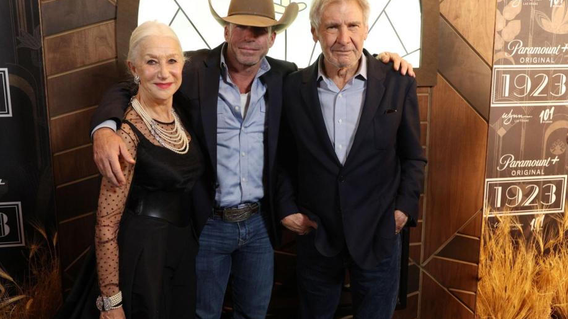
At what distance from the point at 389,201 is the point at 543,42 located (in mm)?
1805

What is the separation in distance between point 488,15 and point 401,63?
2.88 ft

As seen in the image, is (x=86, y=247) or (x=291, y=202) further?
(x=86, y=247)

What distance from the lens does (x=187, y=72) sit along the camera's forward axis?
190cm

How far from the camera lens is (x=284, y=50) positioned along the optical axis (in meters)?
2.45

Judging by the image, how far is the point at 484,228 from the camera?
9.62ft

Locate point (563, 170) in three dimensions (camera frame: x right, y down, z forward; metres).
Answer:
(1.85, 0.07, 3.07)

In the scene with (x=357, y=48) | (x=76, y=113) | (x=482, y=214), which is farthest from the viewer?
(x=482, y=214)

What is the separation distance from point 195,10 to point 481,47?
152 cm

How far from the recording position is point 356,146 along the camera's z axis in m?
1.80

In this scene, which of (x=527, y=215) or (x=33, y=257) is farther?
(x=527, y=215)

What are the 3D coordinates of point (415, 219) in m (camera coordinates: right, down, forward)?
(0.55, 0.25, 1.92)

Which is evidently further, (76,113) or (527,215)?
(527,215)

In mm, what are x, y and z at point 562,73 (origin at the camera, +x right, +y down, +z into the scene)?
(1765, -547, 2955)

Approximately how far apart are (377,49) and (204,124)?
1.17 metres

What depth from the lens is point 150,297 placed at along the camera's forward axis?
156 centimetres

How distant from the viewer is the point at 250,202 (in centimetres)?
195

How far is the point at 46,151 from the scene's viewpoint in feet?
7.42

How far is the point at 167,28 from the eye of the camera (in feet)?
5.32

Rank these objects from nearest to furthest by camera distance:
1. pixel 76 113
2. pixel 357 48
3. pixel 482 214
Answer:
pixel 357 48 < pixel 76 113 < pixel 482 214

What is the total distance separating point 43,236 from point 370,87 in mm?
1784

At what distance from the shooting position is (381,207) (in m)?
1.86

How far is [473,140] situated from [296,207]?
1.21m
